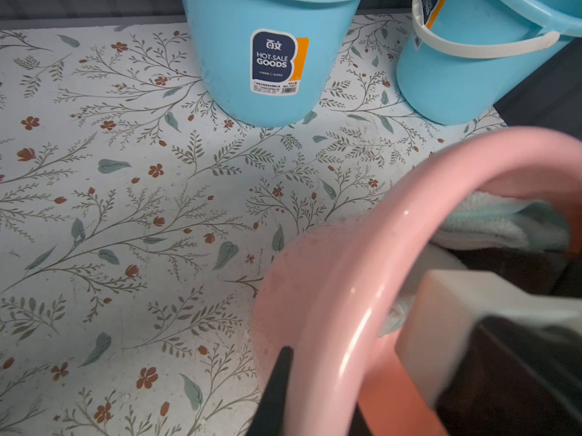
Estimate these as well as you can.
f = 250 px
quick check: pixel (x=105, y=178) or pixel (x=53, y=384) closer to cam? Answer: pixel (x=53, y=384)
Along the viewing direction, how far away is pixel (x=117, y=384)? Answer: 22.2 centimetres
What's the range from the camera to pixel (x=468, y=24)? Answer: 28.4 centimetres
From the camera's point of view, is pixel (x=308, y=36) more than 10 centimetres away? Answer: yes
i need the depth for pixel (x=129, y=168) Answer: 29.5 centimetres
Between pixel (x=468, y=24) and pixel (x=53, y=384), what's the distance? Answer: 53.7 centimetres
